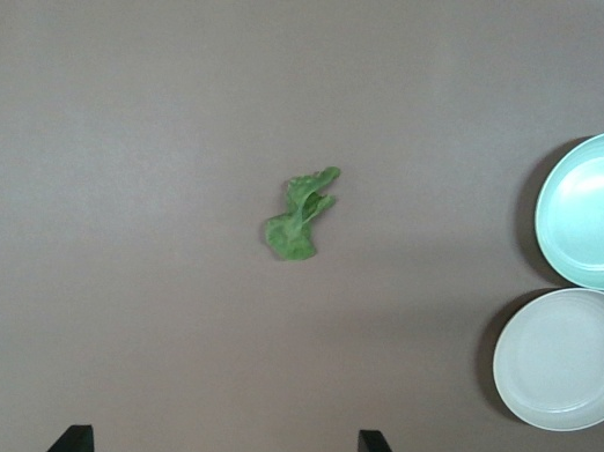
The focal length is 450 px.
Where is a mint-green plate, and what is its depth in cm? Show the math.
Pixel: (579, 207)
Edges: (577, 146), (577, 283)
Span in the image = 283 − 146 = 137 px
True span ≈ 17.2 cm
Distance = focal length × true span / span in the image = 450 × 17.2 / 137 = 56.5 cm
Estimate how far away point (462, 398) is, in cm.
62.4
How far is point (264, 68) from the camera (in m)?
0.563
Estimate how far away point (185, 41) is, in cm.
55.9
